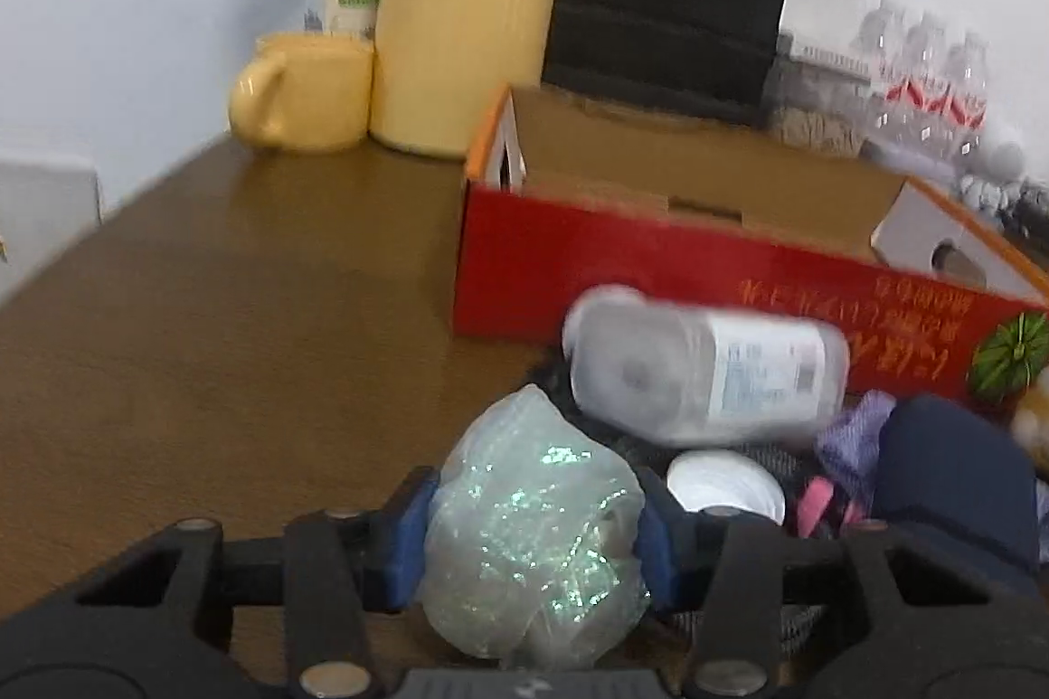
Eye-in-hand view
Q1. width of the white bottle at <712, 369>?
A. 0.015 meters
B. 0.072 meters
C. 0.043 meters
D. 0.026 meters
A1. C. 0.043 meters

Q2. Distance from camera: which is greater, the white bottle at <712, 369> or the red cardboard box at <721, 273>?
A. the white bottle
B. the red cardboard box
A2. B. the red cardboard box

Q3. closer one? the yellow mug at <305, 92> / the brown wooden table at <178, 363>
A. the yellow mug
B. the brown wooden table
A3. B. the brown wooden table

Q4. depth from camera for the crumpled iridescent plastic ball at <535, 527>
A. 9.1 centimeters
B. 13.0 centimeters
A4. B. 13.0 centimeters

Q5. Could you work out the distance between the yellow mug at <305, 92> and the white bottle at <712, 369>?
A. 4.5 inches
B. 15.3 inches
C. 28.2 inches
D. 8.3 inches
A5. B. 15.3 inches

